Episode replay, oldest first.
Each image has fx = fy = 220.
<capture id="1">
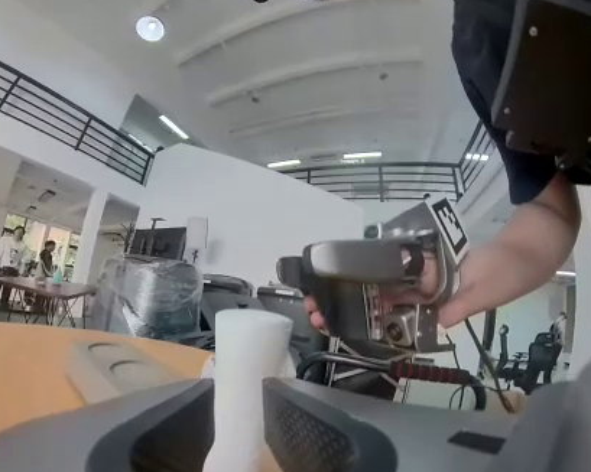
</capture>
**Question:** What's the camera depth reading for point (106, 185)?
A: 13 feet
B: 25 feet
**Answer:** A

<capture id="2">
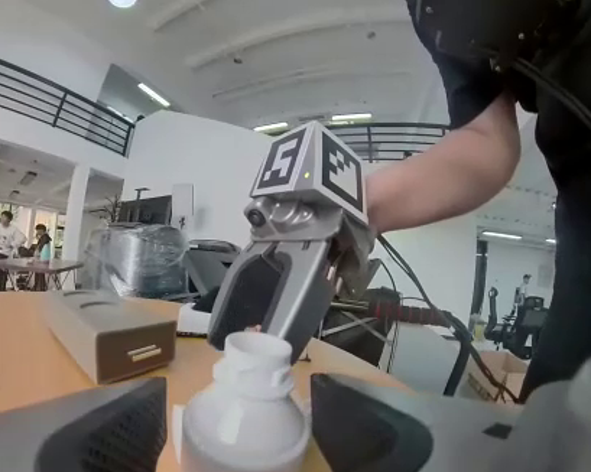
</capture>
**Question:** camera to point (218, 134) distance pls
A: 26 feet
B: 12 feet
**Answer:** B

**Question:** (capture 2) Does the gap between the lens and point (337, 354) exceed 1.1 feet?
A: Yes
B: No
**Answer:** A

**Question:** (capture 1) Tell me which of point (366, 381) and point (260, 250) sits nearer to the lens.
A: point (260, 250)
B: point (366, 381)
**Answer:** B

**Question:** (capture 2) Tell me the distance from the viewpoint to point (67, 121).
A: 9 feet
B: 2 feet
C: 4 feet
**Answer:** A

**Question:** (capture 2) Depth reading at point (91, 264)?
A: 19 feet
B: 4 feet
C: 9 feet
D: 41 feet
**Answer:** B

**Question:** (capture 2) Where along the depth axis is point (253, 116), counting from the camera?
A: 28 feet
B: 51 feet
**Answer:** A

